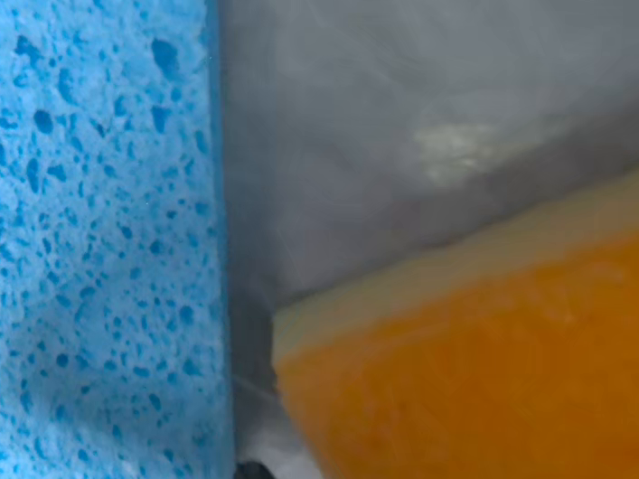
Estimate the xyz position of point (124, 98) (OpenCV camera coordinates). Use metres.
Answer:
(-0.028, -0.019, 0.085)

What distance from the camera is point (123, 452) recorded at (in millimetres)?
108

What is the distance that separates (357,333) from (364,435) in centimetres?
1.3

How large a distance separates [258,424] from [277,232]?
3.7 centimetres

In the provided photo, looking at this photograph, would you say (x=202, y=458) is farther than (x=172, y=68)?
Yes

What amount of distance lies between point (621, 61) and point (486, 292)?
1.37 inches

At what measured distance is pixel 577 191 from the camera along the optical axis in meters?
0.107

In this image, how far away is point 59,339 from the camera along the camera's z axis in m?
0.100

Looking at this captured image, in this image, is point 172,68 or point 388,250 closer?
point 172,68

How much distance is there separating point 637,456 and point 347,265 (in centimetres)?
4.0

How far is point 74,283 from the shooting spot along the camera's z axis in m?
0.096

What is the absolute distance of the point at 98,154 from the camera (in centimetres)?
8.8

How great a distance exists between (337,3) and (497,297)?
0.043 m

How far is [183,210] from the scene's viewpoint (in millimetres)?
91

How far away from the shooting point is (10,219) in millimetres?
91

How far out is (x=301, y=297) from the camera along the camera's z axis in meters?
0.114

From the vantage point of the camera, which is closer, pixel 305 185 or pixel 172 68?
pixel 172 68

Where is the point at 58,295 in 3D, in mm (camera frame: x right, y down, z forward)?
(-42, 10, 97)

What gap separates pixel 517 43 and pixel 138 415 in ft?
0.258

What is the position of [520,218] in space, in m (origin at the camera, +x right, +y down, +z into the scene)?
(0.027, -0.004, 0.107)

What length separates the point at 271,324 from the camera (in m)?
0.116
